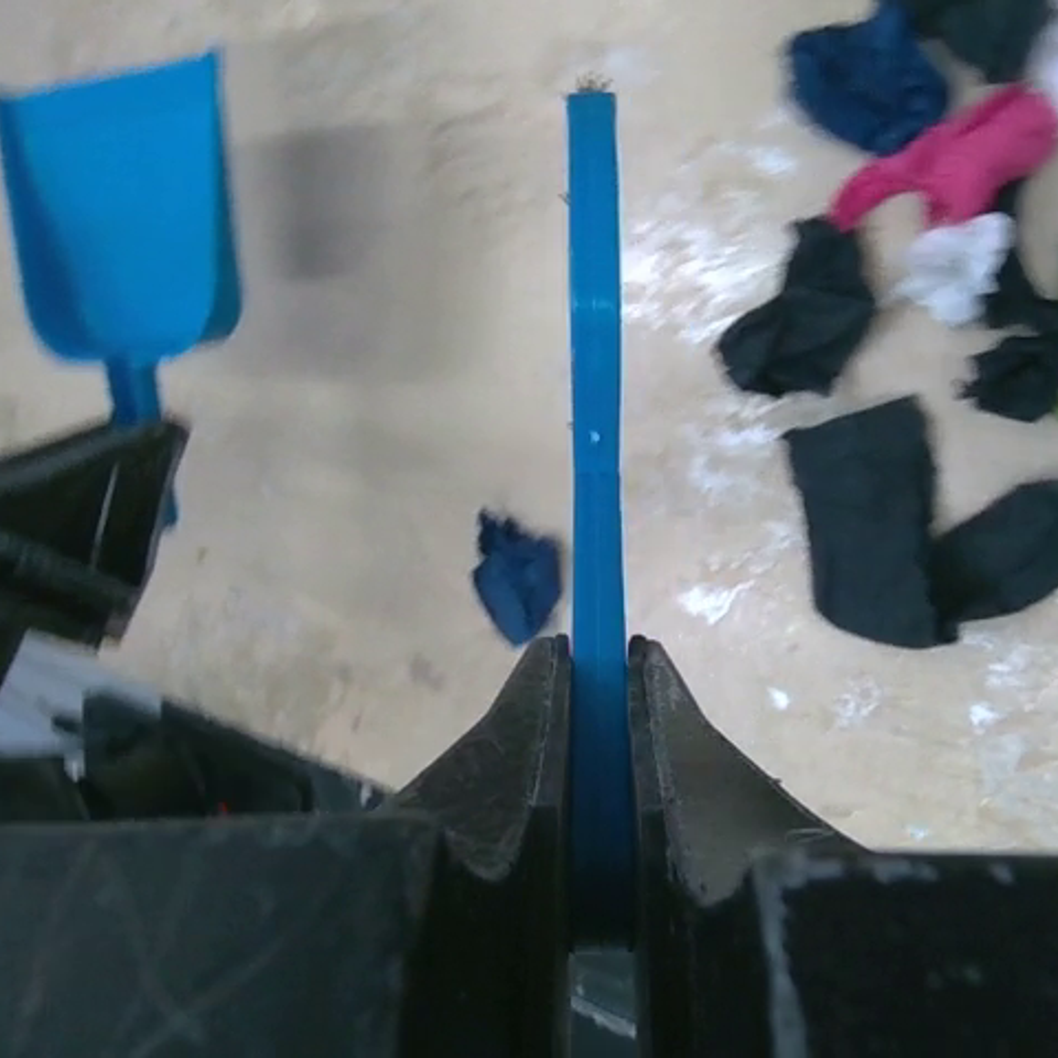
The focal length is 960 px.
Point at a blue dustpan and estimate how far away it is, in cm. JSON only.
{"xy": [109, 142], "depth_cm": 37.5}
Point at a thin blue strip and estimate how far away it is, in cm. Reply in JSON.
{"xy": [602, 633], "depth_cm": 12.2}
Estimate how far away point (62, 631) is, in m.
0.342
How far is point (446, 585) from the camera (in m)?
0.456
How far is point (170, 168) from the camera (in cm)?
36.2
